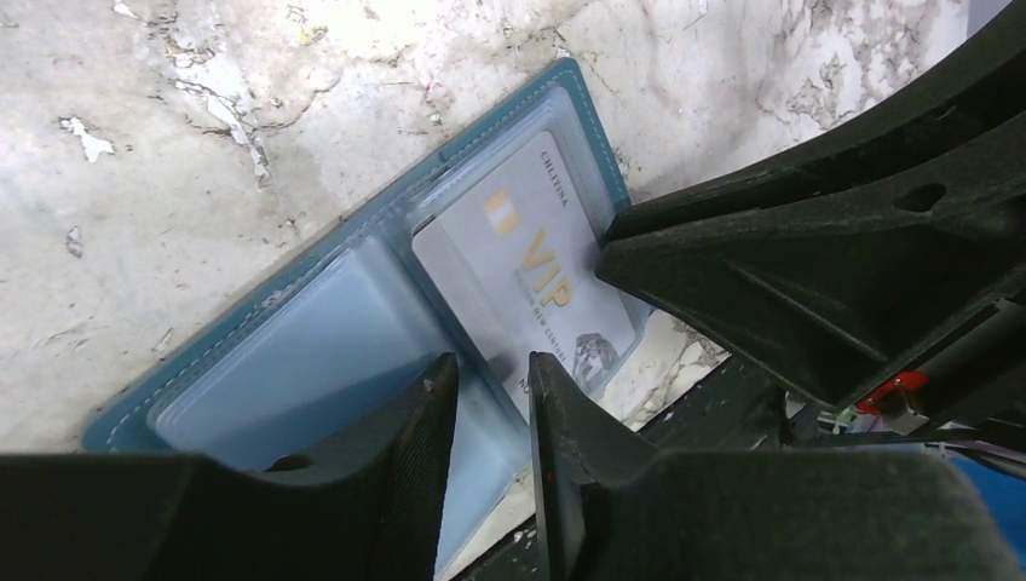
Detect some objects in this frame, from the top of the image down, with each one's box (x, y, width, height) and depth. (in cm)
1. blue card holder: [82, 59, 547, 511], 12.6 cm
2. white VIP card: [413, 132, 222, 287], 15.6 cm

